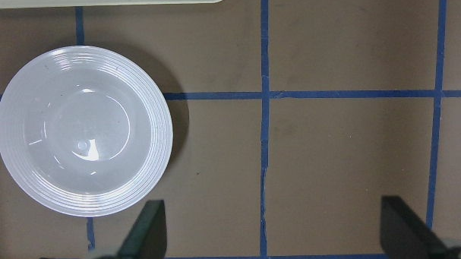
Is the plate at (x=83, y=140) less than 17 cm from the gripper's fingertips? no
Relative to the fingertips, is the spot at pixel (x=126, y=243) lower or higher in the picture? lower
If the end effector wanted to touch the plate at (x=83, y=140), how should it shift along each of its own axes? left 22.9 cm; down 6.1 cm; forward 31.0 cm
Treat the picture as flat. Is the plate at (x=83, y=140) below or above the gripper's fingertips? above
